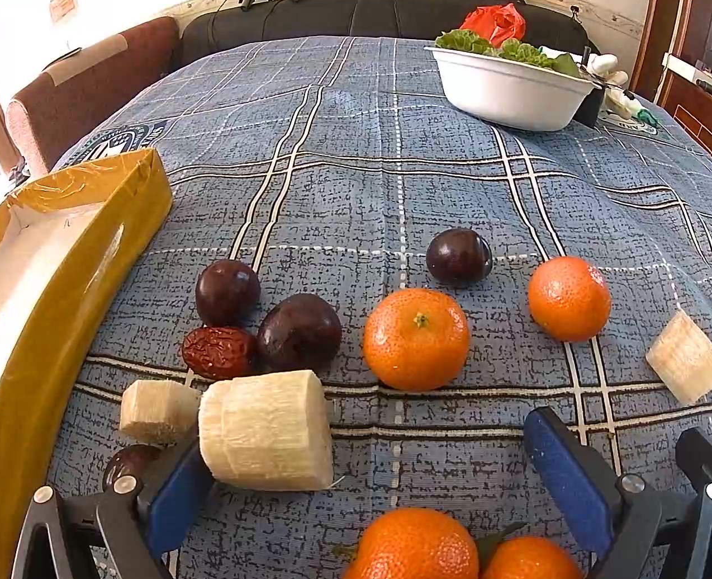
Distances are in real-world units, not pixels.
**how far away is the spot at pixel (389, 504) from the spot at pixel (262, 171)**
8.0in

**dist the spot at pixel (414, 193) to the spot at pixel (157, 207)?**
6.1in

**The spot at pixel (389, 504) — depth?**
3.6in

**Identify the one closer to the camera: the spot at pixel (547, 443) or the spot at pixel (157, 207).**
the spot at pixel (547, 443)

